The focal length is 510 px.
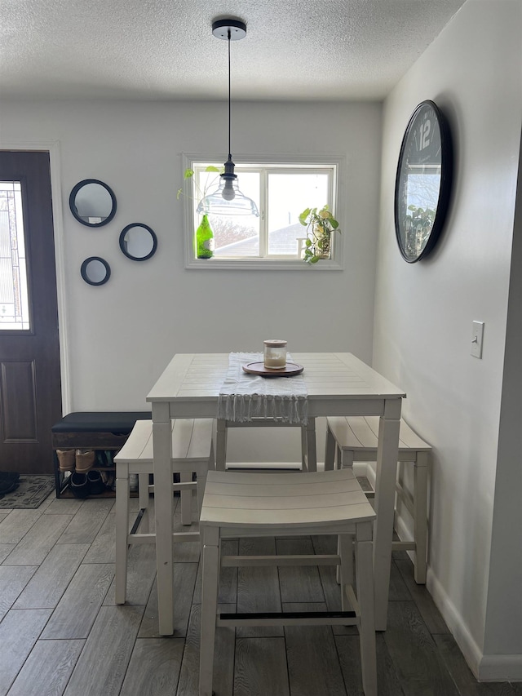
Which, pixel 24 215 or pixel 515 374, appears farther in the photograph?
pixel 24 215

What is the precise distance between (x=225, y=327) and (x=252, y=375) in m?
1.25

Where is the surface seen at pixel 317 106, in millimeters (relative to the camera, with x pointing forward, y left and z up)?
(3072, -344, 1464)

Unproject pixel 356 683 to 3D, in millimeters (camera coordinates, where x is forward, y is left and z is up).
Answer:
(1696, -318, -1123)

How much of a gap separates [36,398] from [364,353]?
84.7 inches

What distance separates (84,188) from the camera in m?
3.08

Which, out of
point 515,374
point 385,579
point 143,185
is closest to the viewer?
point 515,374

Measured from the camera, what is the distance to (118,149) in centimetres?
307

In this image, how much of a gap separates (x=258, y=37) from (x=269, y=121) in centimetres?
86

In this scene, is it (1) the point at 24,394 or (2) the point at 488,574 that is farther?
(1) the point at 24,394

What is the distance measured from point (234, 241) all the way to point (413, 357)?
4.60ft

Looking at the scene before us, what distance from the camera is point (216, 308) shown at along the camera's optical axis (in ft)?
10.6

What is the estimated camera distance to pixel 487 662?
1.70 m

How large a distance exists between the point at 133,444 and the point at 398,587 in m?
1.32

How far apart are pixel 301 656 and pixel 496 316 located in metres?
1.36

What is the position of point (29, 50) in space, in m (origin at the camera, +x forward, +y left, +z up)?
(2.35, 1.07, 1.38)

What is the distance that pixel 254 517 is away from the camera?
5.08 feet

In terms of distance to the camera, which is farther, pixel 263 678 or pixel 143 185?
pixel 143 185

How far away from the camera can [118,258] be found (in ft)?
10.4

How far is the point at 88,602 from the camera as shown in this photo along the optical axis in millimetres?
2094

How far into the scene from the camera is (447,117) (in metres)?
2.04

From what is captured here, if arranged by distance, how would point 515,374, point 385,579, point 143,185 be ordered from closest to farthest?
point 515,374 < point 385,579 < point 143,185

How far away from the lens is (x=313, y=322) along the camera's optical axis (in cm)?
327
